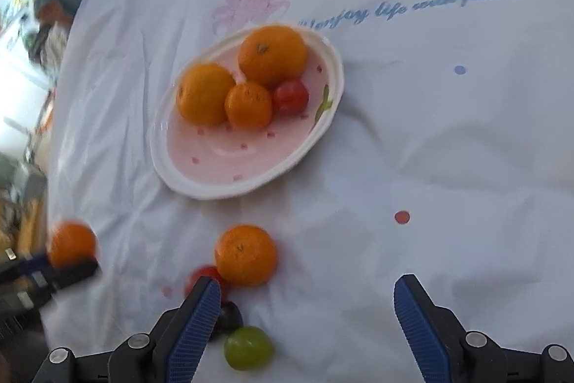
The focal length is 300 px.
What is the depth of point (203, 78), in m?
0.243
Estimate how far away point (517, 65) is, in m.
0.189
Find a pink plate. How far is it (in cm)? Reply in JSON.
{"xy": [182, 181], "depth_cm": 24.6}
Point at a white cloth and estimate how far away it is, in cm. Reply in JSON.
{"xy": [491, 169], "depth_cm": 18.0}
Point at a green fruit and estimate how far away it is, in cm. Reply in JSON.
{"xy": [248, 347], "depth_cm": 17.4}
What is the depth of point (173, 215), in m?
0.251
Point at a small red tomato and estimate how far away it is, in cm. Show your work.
Position in the image: (291, 97)
Edges: (273, 97), (309, 97)
Size in the image = 309 - 273 = 36 px
Actual size: about 3.0 cm
Depth = focal length * actual size / size in the image = 300 * 3.0 / 36 = 25.0 cm
